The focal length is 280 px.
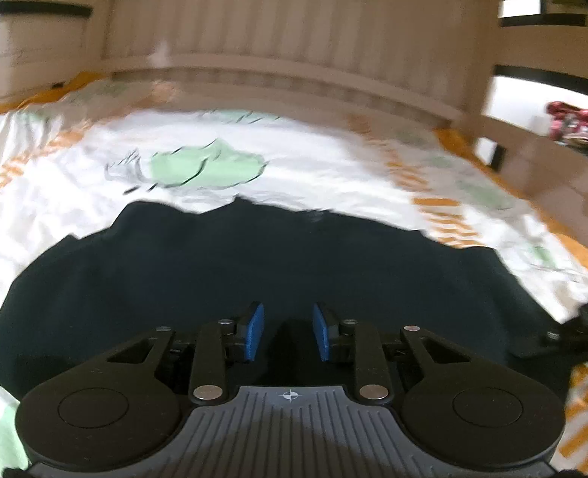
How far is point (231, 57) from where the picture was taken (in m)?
0.981

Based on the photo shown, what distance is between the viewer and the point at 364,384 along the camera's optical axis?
0.204ft

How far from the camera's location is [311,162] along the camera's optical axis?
542 millimetres

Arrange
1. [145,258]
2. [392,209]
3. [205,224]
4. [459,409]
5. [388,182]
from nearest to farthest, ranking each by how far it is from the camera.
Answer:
[459,409]
[145,258]
[205,224]
[392,209]
[388,182]

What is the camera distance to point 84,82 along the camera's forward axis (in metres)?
0.804

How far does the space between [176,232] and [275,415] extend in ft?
0.634

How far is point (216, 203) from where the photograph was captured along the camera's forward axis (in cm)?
33.7

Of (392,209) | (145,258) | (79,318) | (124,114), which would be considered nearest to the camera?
(79,318)

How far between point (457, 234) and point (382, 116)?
897mm

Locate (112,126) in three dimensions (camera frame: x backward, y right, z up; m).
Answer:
(-0.582, -0.475, 0.299)

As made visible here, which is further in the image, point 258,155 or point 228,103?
point 228,103

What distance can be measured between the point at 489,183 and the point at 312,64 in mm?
829

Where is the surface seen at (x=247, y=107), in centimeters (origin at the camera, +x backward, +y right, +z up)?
(-92.1, -16.7, 47.1)

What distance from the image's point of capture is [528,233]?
1.479 feet

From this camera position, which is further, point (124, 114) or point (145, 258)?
point (124, 114)

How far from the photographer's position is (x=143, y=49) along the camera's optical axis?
37.10 inches

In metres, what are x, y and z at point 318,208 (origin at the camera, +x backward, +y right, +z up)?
(-0.371, 0.033, 0.041)

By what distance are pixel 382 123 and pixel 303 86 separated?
37.1cm

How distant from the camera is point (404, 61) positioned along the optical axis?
1004 millimetres

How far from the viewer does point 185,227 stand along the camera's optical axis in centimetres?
22.3

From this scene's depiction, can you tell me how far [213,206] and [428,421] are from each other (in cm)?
32.1

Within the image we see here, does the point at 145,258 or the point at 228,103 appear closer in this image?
the point at 145,258

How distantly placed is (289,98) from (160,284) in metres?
1.077
